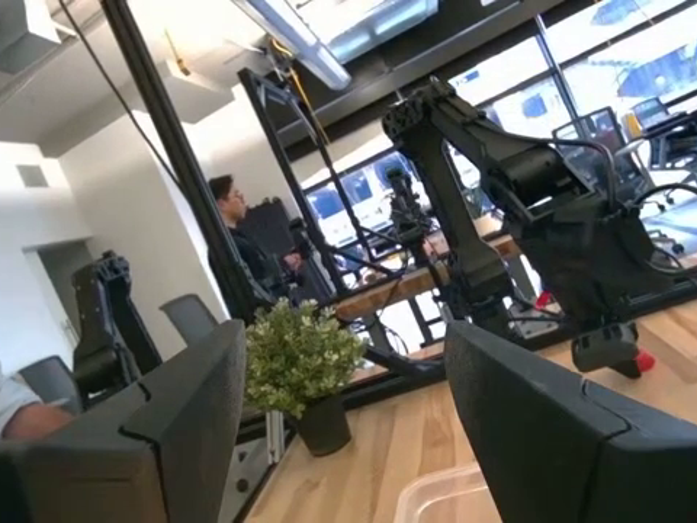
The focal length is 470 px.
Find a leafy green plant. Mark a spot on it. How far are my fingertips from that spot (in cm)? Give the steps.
Where the fingertips would meet: pixel (357, 339), depth ≈ 10.9 cm
Leafy green plant: pixel (304, 350), depth ≈ 62.8 cm
Forward = object depth - fingertip depth = 62.8 - 10.9 = 51.9 cm
Right of the fingertips ≈ -2.1 cm
Down from the fingertips ≈ 10.3 cm
Total distance = √(forward² + right² + down²) = √(51.9² + (-2.1)² + 10.3²) = 53.0 cm
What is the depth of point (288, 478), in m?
0.66
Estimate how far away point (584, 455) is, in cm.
6.3
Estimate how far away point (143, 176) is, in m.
4.06
